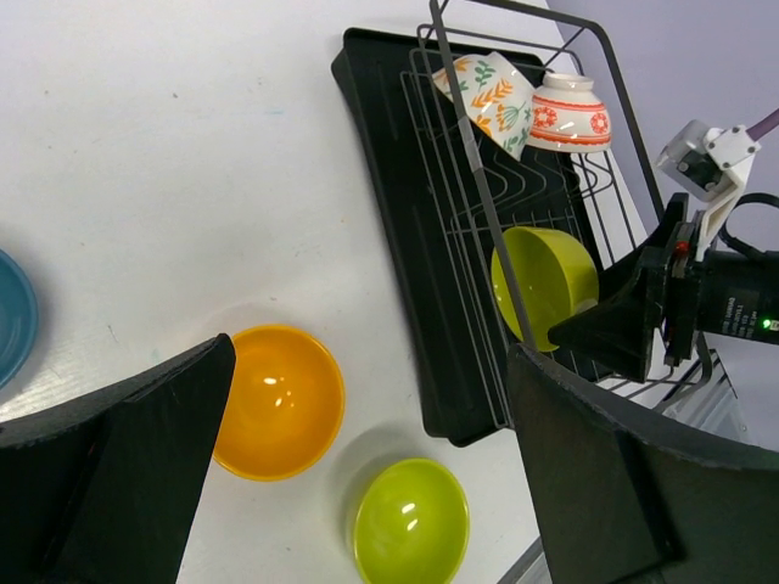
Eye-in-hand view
(1) The cream floral bowl at (496, 91) won't move. To reach it, does the blue bowl at (20, 319) go up or down in the image?
Solution: up
(2) fingertips past the round lime-green plastic bowl at (412, 522) after moving the gripper 6 cm forward? Yes or no?
Solution: yes
(3) For horizontal centring in the photo, must the blue bowl at (20, 319) travel left or right?
Solution: right
(4) Lateral avoidance of the round lime-green plastic bowl at (412, 522): which direction should the gripper move?
Solution: left
(5) Gripper to the right of the cream floral bowl at (496, 91)? Yes or no?
Solution: no
(6) Would the fingertips end up beyond the blue bowl at (20, 319) if the gripper moved forward exactly 20 cm? Yes or no?
Solution: yes
